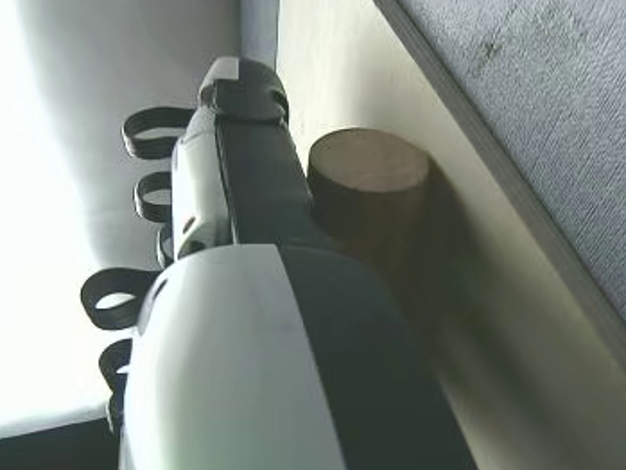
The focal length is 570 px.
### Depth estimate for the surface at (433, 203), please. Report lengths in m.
Approximately 0.133 metres

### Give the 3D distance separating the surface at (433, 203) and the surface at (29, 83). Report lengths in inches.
Approximately 10.1 inches

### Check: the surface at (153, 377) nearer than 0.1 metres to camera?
Yes

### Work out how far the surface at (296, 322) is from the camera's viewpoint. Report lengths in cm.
Approximately 7.0 centimetres

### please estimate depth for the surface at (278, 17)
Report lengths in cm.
Approximately 22.6 centimetres

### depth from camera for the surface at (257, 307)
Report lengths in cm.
Approximately 7.2 centimetres

